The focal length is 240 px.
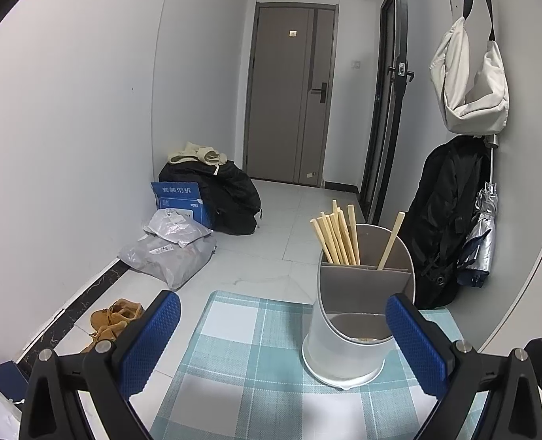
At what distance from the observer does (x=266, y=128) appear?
2.40 metres

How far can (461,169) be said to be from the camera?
1.265 ft

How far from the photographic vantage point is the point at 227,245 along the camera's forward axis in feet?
4.41

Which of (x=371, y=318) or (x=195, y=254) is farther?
(x=195, y=254)

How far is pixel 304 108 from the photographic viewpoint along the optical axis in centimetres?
223.6

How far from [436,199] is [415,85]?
749 mm

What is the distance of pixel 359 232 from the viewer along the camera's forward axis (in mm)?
272

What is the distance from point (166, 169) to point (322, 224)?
1204mm

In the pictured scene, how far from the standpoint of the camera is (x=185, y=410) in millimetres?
199

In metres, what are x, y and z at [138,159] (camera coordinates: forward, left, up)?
(1.053, 0.656, 0.300)

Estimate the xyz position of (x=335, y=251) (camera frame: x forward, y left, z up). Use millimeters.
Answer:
(261, -70, -35)

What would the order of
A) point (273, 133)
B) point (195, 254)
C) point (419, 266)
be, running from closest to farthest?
point (419, 266) < point (195, 254) < point (273, 133)

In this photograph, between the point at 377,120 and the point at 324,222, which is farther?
the point at 377,120

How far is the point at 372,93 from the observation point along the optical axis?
1.99 meters

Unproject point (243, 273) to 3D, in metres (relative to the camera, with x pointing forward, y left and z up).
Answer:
(1.132, 0.130, -0.251)

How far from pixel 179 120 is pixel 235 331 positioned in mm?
1389

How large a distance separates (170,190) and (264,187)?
1.27 metres

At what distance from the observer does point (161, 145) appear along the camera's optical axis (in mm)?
1219

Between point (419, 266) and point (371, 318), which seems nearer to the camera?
point (371, 318)

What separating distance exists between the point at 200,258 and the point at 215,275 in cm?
10.6

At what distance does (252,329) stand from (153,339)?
279 millimetres

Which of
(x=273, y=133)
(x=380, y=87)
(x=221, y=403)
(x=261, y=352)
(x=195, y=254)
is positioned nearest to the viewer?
(x=221, y=403)

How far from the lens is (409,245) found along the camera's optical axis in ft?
1.65
